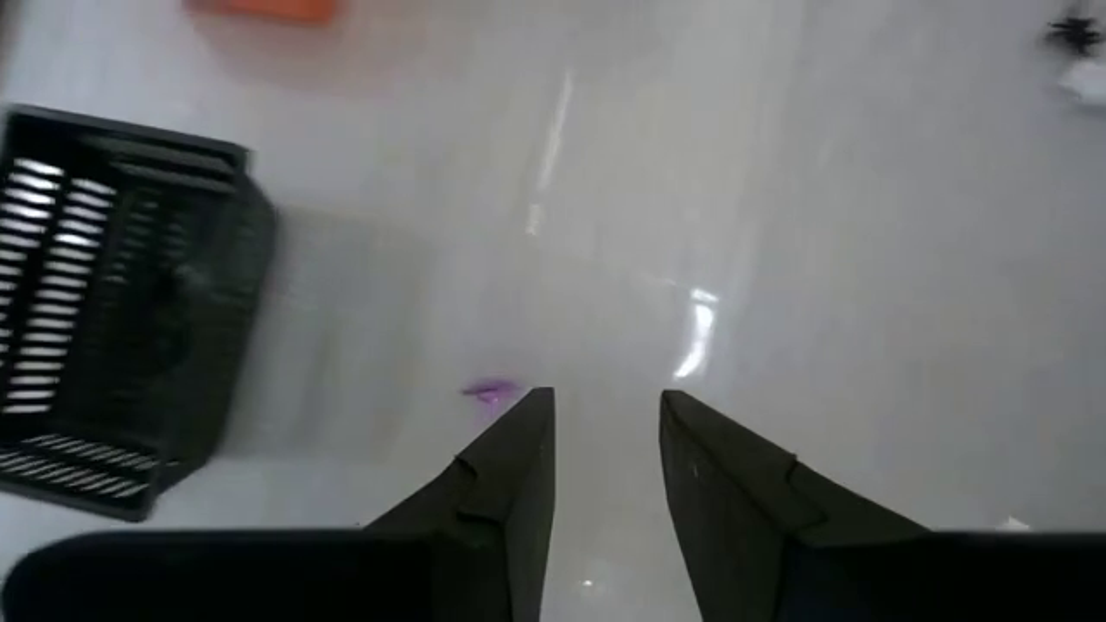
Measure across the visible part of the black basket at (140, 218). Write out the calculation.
Real size: about 15.6 cm
Edge pixels: (81, 507), (150, 128)
Apparent size = sqrt((150 - 81)^2 + (507 - 128)^2) = 385 px
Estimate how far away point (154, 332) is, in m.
0.28
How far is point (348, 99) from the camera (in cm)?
28.9
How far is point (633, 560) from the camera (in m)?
0.26
